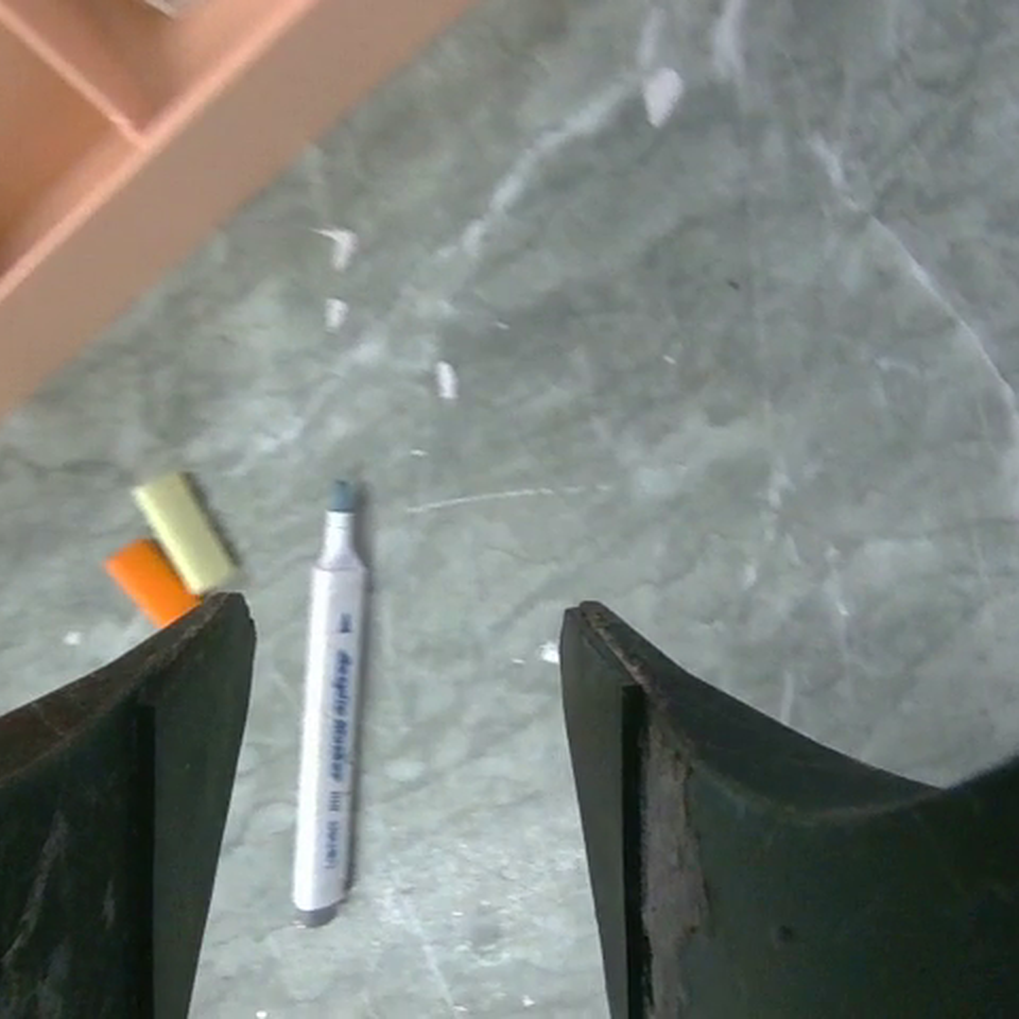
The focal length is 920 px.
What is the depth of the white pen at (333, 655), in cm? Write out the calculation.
Physical span ≈ 11.2 cm
Endpoints: (318, 925), (344, 482)
Span in pixels = sqrt((344 - 318)^2 + (925 - 482)^2) = 444 px
Distance from the camera = focal length * physical span / span in pixels = 920 * 11.2 / 444 = 23.2 cm
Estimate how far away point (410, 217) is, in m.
0.211
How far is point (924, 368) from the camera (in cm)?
18.2
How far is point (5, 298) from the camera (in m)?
0.200
